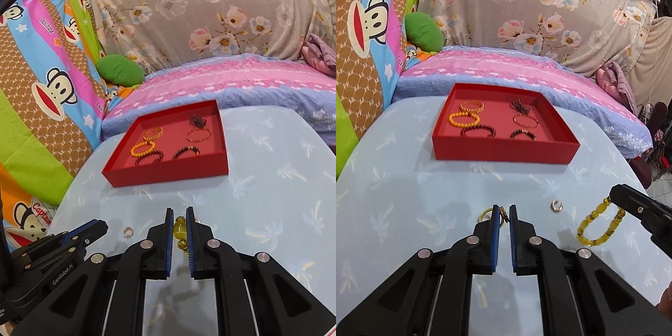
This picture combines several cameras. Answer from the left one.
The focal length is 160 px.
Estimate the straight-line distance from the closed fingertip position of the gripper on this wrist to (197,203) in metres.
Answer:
0.117

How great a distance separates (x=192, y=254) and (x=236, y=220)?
0.151m

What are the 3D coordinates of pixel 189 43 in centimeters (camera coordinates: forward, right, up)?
(90.4, 13.7, 91.6)

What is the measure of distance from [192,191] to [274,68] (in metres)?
0.875

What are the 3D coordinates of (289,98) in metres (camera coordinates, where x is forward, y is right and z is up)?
(0.366, 0.378, 0.229)

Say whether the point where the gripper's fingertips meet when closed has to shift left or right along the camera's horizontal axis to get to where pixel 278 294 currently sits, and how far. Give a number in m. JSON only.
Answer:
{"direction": "right", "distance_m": 0.031}

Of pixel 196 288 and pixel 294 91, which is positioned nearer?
pixel 196 288

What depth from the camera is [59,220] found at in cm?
32.3

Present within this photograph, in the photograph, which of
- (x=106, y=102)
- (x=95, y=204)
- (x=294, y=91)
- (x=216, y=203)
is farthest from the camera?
(x=106, y=102)

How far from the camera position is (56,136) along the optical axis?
1.361 ft

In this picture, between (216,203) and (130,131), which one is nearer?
(216,203)

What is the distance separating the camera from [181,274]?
16.8 centimetres

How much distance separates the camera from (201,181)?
267 mm

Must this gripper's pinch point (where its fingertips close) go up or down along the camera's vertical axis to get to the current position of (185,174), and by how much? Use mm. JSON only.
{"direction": "up", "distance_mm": 31}

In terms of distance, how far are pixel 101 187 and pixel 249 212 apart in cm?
31.4

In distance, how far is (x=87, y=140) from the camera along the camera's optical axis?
51.6cm

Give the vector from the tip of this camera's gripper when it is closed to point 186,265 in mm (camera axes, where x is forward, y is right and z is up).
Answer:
(47, 11, -81)

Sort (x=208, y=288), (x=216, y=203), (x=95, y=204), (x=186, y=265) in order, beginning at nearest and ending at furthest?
1. (x=208, y=288)
2. (x=186, y=265)
3. (x=216, y=203)
4. (x=95, y=204)

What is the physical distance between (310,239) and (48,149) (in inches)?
24.52

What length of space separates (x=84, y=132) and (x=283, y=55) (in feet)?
4.372

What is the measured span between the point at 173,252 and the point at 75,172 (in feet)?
1.380

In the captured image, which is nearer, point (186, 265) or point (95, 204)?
point (186, 265)

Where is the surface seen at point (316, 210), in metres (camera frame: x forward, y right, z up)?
(0.146, 0.206, -0.059)

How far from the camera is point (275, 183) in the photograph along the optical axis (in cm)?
20.8

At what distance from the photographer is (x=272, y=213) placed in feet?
0.587

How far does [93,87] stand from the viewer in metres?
0.632

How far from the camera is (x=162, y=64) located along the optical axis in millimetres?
1082
